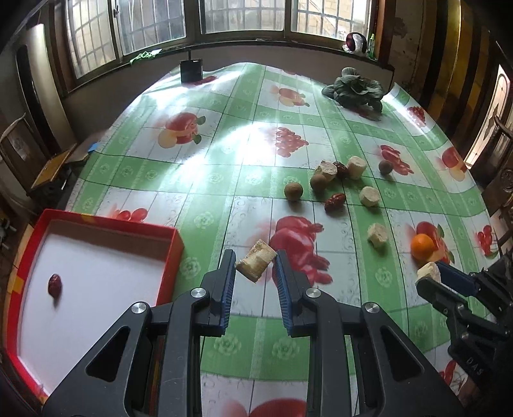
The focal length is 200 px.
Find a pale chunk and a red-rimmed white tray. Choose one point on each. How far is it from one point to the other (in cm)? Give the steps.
Pale chunk: pixel (252, 267), depth ~ 11.0 cm
Red-rimmed white tray: pixel (111, 264), depth ~ 17.1 cm
Offset across the image ~ 15.9 cm
Depth offset = 17.1 - 11.0 = 6.1 cm
Straight-line distance = sqrt(offset across the image**2 + depth offset**2) = sqrt(15.9**2 + 6.1**2) = 17.0 cm
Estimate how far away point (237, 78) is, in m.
0.410
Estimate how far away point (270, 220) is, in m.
0.217
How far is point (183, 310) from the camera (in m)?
0.069
